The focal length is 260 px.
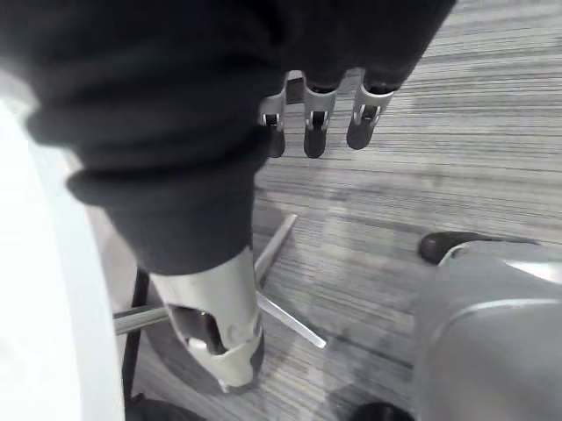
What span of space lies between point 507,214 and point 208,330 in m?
0.608

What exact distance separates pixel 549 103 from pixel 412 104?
0.754 feet

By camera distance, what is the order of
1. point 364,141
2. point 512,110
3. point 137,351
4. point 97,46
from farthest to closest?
point 137,351 → point 512,110 → point 364,141 → point 97,46

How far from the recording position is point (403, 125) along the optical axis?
583 mm

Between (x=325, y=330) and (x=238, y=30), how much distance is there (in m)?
0.654

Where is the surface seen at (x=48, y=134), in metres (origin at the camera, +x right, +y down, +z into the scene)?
(-0.038, -0.014, 0.044)

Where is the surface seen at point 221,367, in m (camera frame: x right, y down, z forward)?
(-0.015, 0.044, 0.077)

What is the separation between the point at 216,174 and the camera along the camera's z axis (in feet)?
0.161

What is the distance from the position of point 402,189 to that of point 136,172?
605 millimetres

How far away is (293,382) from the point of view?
2.093ft

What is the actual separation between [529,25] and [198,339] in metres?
0.778

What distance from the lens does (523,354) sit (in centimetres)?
15.6

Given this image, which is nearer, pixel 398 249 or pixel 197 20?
pixel 197 20

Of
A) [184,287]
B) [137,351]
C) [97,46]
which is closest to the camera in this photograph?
[97,46]

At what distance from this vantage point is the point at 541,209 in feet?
1.508

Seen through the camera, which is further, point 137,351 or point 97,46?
point 137,351

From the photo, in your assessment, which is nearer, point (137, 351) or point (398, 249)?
point (398, 249)

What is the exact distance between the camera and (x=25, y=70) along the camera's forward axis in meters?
0.037

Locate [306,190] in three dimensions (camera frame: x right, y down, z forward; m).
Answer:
(0.082, -0.075, 0.678)

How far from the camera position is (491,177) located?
0.499 meters

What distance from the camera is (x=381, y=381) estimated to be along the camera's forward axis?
1.795ft

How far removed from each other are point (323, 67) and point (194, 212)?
4.6cm

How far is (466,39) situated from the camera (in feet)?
1.779
